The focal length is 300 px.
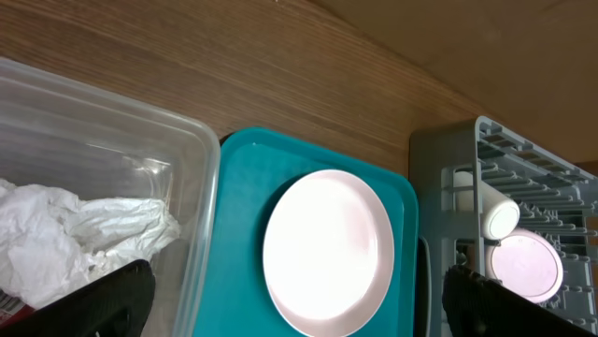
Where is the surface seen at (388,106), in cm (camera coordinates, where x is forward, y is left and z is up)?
(47.1, -13.7, 9.8)

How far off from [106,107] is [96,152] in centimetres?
9.9

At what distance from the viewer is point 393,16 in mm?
425

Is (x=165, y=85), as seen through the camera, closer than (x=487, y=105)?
Yes

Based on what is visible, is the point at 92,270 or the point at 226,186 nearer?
the point at 92,270

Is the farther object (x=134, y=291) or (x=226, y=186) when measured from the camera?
(x=226, y=186)

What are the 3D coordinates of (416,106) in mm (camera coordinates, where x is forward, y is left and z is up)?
(509, -195, 106)

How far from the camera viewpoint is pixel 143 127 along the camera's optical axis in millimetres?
218

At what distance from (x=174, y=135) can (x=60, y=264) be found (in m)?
0.107

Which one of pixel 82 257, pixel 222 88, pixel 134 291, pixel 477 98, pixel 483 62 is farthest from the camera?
pixel 477 98

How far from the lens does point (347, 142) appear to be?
415 mm

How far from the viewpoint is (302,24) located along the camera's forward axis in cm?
40.3

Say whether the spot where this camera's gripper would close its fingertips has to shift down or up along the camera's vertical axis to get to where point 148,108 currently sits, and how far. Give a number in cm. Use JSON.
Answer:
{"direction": "up", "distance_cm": 7.2}

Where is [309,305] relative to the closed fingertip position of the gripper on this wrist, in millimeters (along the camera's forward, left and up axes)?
(245, -12, -119)

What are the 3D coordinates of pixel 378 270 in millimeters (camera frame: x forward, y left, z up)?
(394, -103, -131)

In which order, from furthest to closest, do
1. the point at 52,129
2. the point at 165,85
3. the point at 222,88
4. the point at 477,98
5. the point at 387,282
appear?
the point at 477,98
the point at 387,282
the point at 222,88
the point at 165,85
the point at 52,129

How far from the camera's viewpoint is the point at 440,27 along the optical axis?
432 mm

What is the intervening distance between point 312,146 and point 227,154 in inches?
4.00

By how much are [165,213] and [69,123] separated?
0.367ft

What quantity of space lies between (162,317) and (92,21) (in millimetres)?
275

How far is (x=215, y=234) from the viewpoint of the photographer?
301mm

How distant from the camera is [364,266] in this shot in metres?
0.389

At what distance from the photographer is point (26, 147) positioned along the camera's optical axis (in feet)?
0.770

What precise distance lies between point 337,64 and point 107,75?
0.281 m

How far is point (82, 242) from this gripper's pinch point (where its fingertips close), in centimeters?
18.2

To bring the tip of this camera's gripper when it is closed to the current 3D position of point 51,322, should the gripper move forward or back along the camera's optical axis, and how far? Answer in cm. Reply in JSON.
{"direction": "back", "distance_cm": 3.7}

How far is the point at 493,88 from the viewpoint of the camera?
0.555 metres
